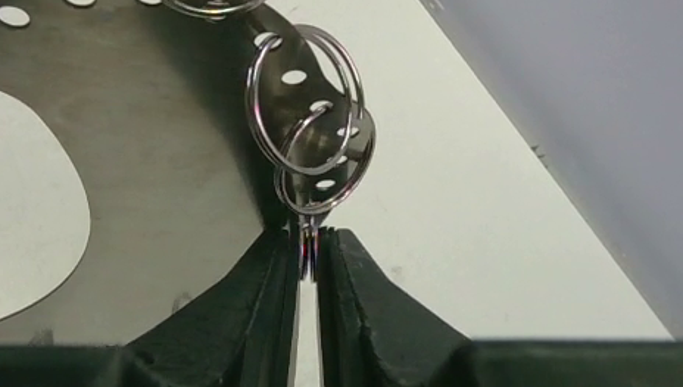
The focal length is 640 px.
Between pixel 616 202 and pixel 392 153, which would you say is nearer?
pixel 392 153

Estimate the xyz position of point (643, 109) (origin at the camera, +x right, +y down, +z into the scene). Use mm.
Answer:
(302, -84, 643)

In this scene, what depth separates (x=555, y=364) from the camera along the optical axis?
1.35 inches

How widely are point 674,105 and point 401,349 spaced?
0.634 meters

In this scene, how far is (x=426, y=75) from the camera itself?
2.234 feet

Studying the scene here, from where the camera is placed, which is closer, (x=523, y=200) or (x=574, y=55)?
(x=523, y=200)

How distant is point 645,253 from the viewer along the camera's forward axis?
676 mm

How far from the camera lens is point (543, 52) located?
0.712 m

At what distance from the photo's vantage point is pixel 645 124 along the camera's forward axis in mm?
645

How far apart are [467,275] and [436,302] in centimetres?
4.8

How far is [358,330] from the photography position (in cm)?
8.6

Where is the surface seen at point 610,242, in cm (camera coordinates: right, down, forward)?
(28.3, 5.1, 68.6)

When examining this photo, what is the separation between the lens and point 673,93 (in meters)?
0.617

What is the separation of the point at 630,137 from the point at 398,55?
0.830ft

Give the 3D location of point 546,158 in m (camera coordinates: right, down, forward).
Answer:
(0.229, -0.040, 0.722)

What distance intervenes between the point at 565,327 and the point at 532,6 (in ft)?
1.160

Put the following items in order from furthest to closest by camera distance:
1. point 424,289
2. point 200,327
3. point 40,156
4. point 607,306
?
point 607,306
point 424,289
point 40,156
point 200,327

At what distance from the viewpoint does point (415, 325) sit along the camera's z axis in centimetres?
8.8

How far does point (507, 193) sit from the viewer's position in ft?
2.074

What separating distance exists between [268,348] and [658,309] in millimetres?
662

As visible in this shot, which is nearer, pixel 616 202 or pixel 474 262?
pixel 474 262

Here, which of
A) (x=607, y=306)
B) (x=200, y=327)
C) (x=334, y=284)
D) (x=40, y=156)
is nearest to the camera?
(x=200, y=327)

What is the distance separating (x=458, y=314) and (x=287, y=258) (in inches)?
16.31
